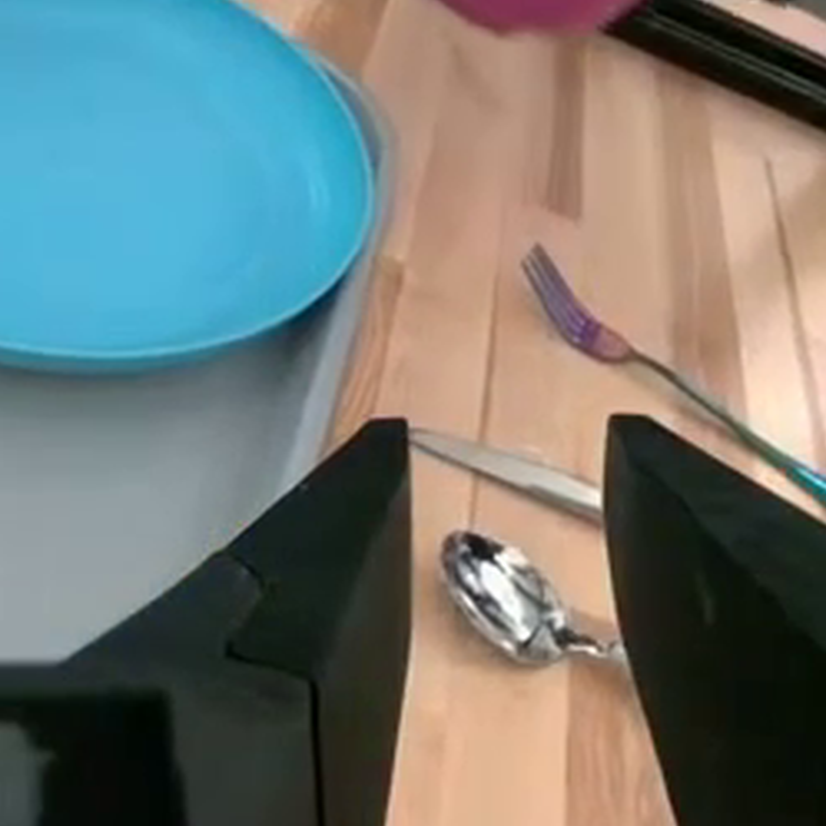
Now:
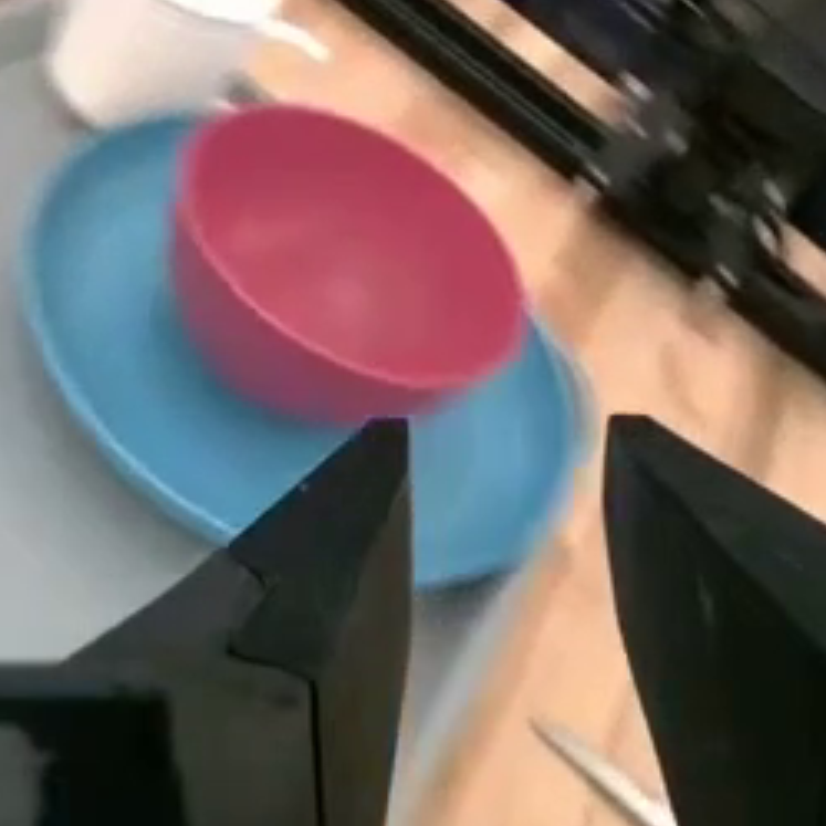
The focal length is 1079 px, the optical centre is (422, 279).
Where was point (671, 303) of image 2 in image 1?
[449, 4]
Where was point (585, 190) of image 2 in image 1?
out of view
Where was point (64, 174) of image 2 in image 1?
out of view
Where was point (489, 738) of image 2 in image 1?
hidden
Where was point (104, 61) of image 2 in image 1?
out of view
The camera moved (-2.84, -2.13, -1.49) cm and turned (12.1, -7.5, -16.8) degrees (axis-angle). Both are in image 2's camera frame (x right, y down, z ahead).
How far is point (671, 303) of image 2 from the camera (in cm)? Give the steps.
In image 1: (449, 4)
Lens distortion: small
Corrected for the turn = (449, 4) rotated by (-12.1, 7.5, 16.8) degrees = (632, 272)
Parallax in x = 632 - 671 = -39 px
Pixels from centre = 632 - 422 = 210 px
Depth = (focal length * move right - pixels from centre * move ahead) / parallax = (1079 * (-2.84) - 210 * (-1.49)) / (-39) = (-3064.36 - (-312.9)) / (-39) = -2751.46 / (-39) = 70.6 cm
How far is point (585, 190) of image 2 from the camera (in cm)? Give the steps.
In image 1: out of view, so can't triangulate
Depth: about 74.7 cm
